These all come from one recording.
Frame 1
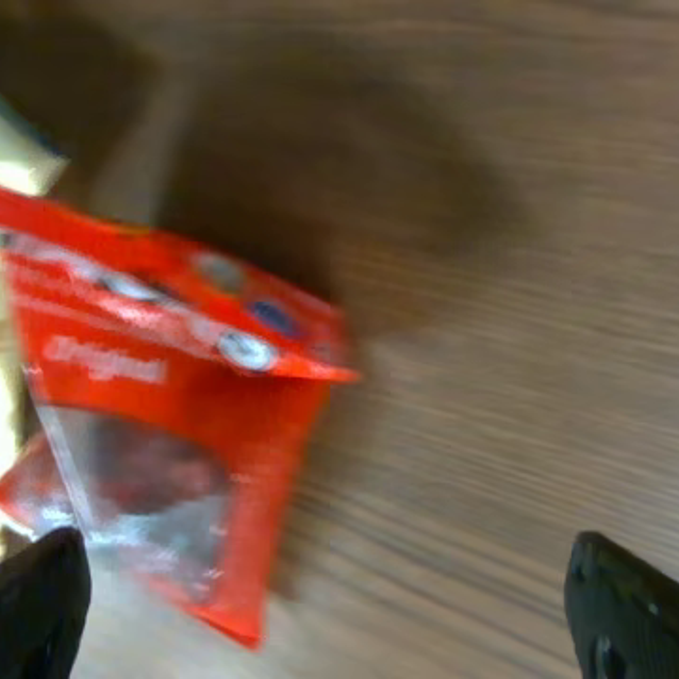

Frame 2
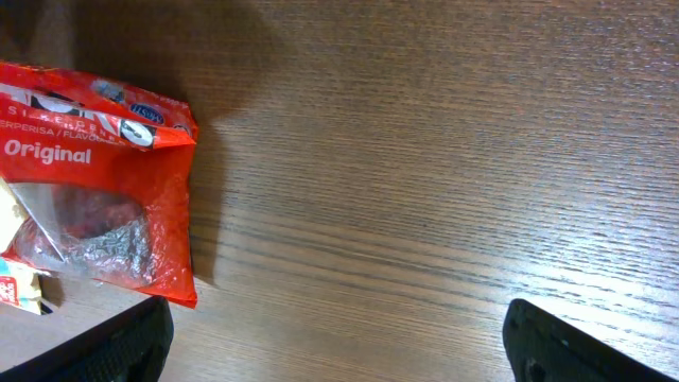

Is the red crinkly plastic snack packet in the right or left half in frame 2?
left

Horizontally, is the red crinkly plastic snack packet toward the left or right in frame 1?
left

